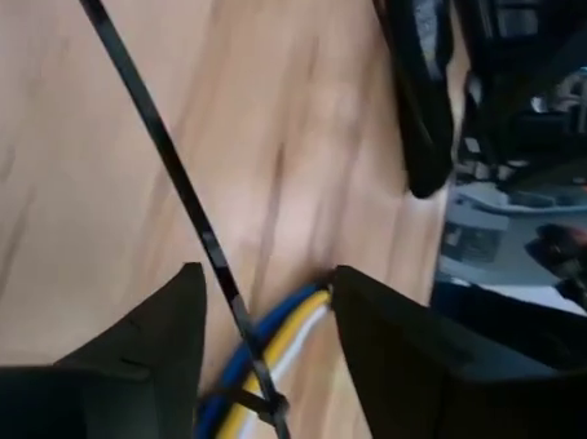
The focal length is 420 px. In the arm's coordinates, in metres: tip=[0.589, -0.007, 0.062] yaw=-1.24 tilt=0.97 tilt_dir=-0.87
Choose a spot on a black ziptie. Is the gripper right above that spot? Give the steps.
Black ziptie: at (158, 143)
Where the gripper would land: (169, 268)
Offset right in the image: about -0.006 m
Offset up in the image: about 0.038 m
Image right, in the arm's axes = (cos(yaw), sin(yaw)) = (cos(-1.24), sin(-1.24)) = (0.325, -0.946)
Image up, in the arm's axes = (-sin(yaw), cos(yaw)) = (0.946, 0.325)
Move = offset right * image right + offset up * image up = -0.006 * (0.325, -0.946) + 0.038 * (0.946, 0.325) = (0.034, 0.018) m
New position = tip + move = (0.589, -0.007) + (0.034, 0.018) = (0.623, 0.011) m
Distance to move = sqrt(0.034^2 + 0.018^2) = 0.038 m
Lined up (within 0.02 m)? 0.038 >= 0.02, so no
